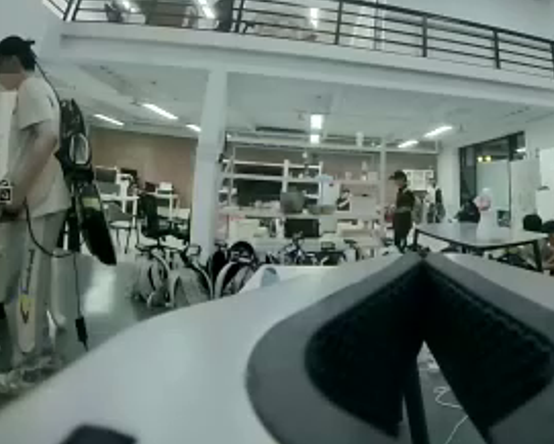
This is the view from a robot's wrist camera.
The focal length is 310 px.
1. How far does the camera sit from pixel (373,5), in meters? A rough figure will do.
3.37 m.
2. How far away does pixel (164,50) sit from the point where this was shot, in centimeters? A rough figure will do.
362 cm.
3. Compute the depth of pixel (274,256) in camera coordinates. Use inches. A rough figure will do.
125 in.
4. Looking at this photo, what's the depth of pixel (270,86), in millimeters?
4083 mm.
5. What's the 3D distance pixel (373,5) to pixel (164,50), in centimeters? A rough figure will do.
278 cm.
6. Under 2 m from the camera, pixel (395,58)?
Nope.
